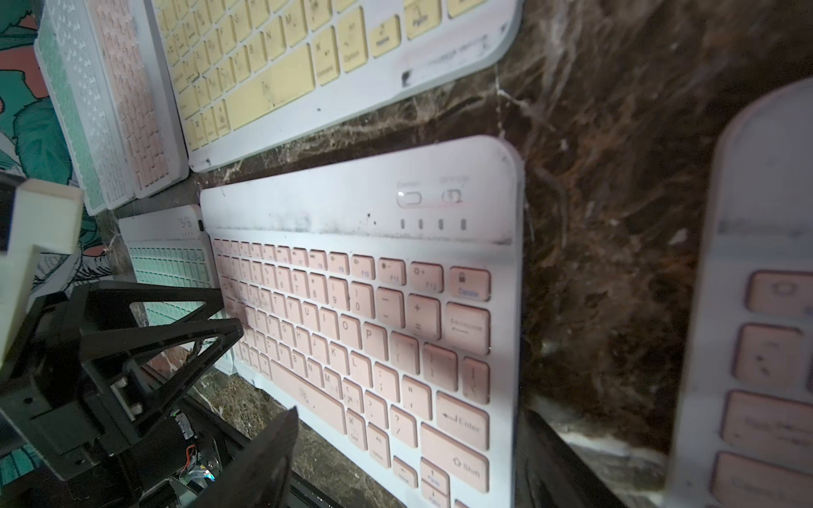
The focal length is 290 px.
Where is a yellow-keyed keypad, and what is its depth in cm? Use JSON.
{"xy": [385, 36], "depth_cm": 10.8}
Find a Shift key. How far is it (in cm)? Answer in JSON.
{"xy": [455, 457], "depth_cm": 11.4}
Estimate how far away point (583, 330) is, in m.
0.093
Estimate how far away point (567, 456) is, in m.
0.072
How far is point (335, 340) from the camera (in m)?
0.151
